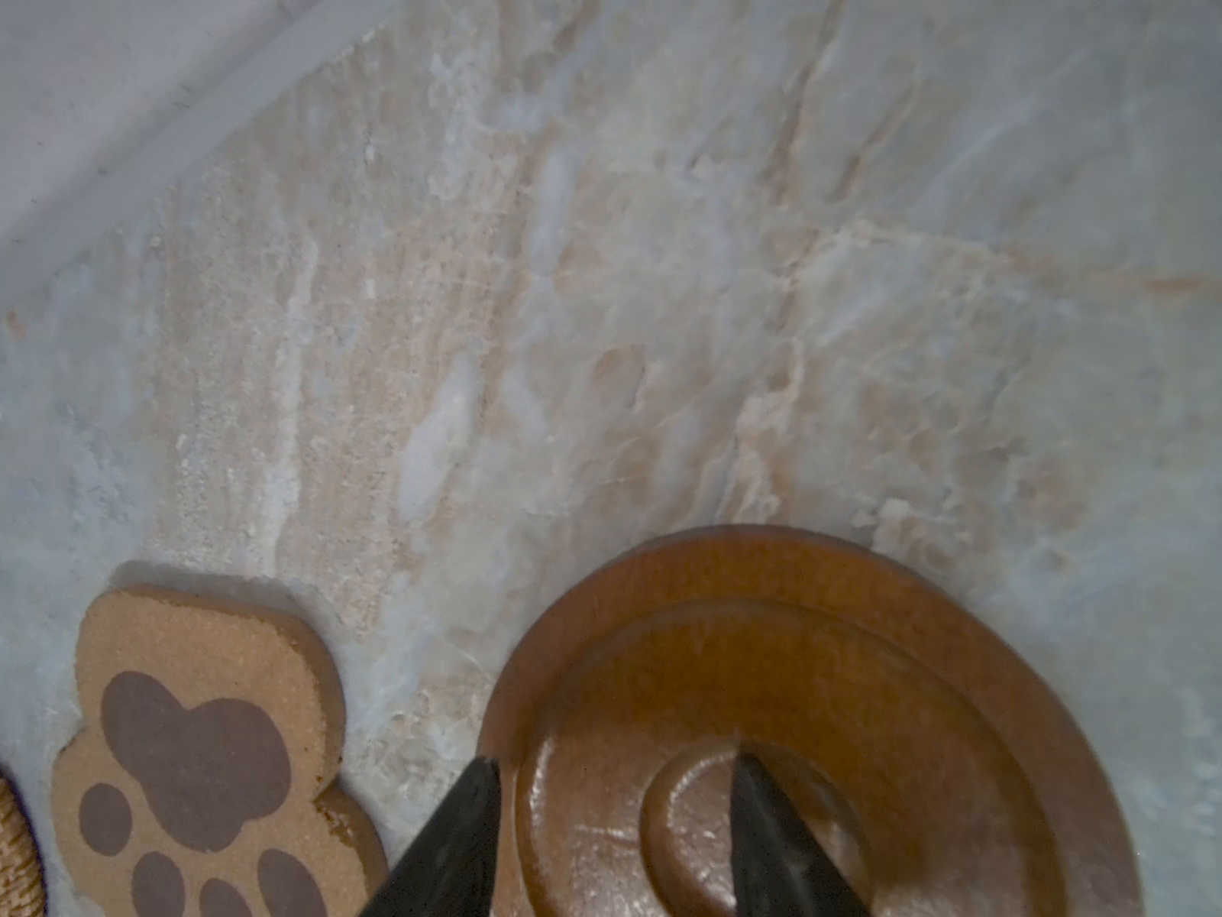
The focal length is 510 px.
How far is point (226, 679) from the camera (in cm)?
12.9
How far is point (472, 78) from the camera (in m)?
0.104
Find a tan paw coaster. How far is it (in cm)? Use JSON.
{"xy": [204, 816], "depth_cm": 13.6}
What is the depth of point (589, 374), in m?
0.102
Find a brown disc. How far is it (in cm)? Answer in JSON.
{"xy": [759, 638], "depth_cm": 8.7}
